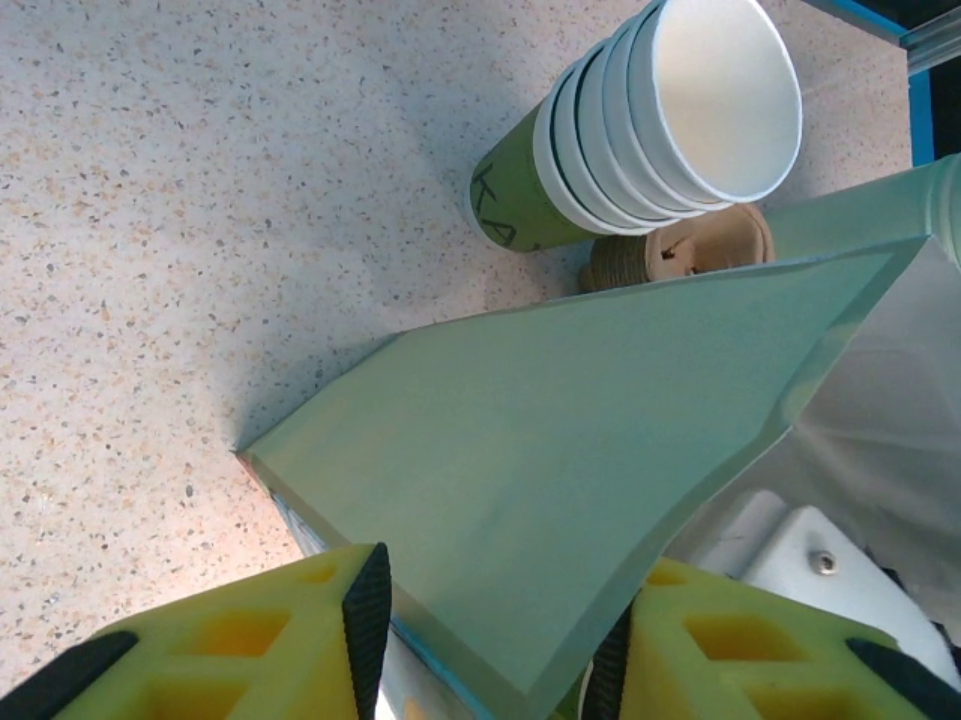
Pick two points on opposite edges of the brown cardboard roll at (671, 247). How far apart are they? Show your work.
True size ≈ 11.5 cm
Endpoints: (588, 262), (770, 230)
Size in pixels = √((770 - 588)² + (262 - 230)²) = 185 px
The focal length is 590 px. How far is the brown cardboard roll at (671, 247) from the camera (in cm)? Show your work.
Depth = focal length × true size / size in pixels = 590 × 11.5 / 185 = 36.7 cm
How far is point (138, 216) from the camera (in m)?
0.279
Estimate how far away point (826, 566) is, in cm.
13.3
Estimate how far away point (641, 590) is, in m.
0.072
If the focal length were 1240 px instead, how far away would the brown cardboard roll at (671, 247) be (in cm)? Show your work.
Depth = focal length × true size / size in pixels = 1240 × 11.5 / 185 = 77.1 cm
